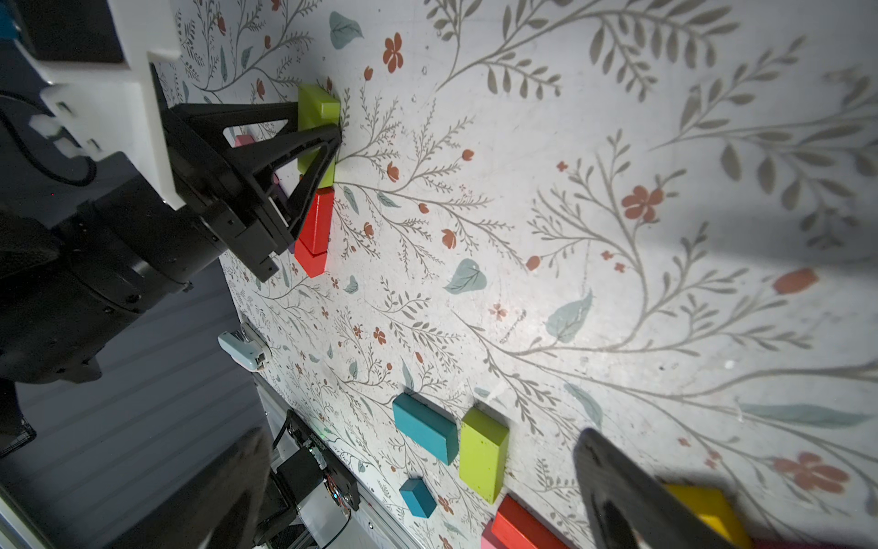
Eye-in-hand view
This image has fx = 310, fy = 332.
which direction should the robot hand go, and how much, to face the red block located at column 323, row 218 straight on

3.5 inches to the left, 0.3 inches up

Camera distance of the red block located at column 323, row 218?

approx. 10.2 inches

